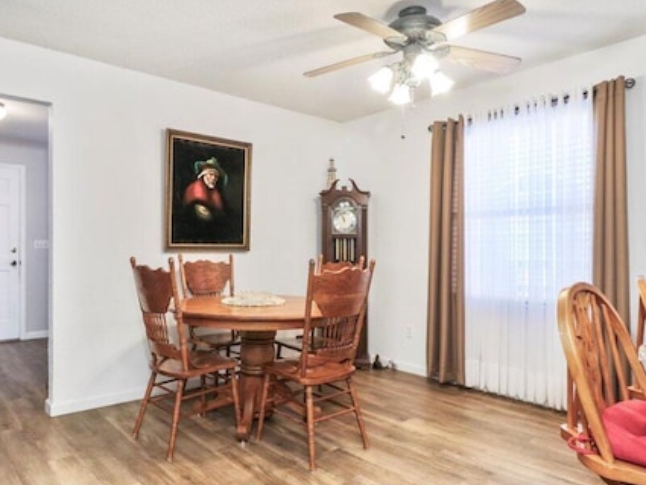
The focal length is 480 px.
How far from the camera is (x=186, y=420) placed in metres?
2.90

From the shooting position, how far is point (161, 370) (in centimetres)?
249

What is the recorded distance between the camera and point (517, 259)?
3.50 m

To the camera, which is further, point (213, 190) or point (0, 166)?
point (0, 166)

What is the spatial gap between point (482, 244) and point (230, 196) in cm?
199

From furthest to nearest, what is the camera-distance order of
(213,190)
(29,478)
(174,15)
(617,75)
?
(213,190) → (617,75) → (174,15) → (29,478)

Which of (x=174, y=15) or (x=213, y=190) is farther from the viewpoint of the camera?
(x=213, y=190)

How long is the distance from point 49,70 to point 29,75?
13 cm

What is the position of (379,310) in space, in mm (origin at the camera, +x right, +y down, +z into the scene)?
(508, 636, 4437)

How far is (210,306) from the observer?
272 centimetres

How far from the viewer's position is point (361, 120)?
470 cm

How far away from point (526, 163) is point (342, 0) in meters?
1.76

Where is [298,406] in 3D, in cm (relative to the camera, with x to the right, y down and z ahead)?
(-16, 103, 295)

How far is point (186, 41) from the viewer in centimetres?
296

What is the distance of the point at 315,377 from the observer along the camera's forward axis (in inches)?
95.3

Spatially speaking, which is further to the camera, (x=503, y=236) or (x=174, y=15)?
(x=503, y=236)

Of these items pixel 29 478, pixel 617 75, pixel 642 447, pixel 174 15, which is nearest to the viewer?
pixel 642 447

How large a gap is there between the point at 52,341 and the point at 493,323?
3.07 m

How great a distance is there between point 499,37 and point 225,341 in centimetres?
251

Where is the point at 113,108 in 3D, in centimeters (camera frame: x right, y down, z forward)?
(-146, -92, 331)

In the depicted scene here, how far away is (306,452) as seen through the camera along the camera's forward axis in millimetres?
2481

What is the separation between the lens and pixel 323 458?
2.40m

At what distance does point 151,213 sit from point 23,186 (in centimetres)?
295
